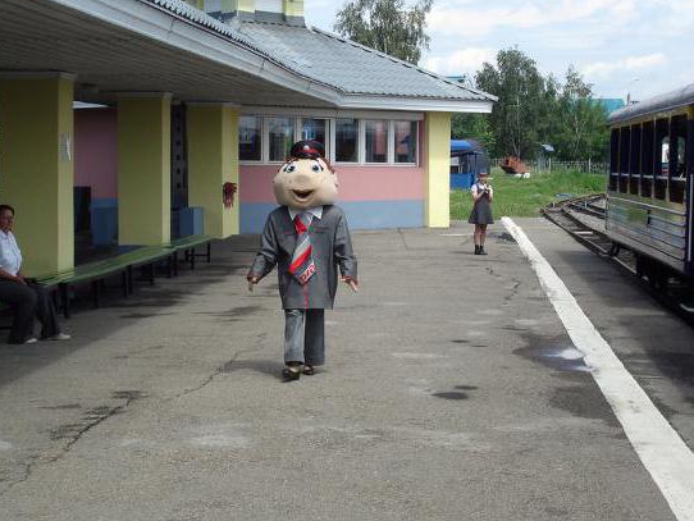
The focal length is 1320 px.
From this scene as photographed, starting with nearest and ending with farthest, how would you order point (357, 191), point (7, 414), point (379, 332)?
1. point (7, 414)
2. point (379, 332)
3. point (357, 191)

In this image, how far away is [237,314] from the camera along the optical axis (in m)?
14.7

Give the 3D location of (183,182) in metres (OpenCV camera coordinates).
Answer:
(-3.47, -1.66, 28.09)

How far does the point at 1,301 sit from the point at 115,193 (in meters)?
21.7

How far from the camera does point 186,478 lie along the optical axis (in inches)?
270

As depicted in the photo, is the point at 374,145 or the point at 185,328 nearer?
the point at 185,328

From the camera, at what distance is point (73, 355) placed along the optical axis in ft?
37.6

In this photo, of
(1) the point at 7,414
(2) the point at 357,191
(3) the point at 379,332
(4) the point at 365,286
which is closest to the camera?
(1) the point at 7,414

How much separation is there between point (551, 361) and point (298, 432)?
3647 millimetres

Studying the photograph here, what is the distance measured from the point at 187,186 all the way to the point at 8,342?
15977 mm

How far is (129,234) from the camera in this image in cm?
2127

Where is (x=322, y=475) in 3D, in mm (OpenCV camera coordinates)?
(-131, 1128, 6897)

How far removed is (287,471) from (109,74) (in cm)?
1121

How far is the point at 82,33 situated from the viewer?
11807mm

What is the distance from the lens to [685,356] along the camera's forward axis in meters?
11.5

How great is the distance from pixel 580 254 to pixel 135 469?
18300 millimetres

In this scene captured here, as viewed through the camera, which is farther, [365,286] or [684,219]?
[365,286]

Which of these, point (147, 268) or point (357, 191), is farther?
point (357, 191)

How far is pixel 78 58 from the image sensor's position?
14247mm

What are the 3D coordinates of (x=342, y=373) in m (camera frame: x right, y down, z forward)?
(-0.04, 0.89, 10.38)

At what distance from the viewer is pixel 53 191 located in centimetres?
1577

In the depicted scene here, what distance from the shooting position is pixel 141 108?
21211mm

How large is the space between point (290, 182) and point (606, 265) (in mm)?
12974
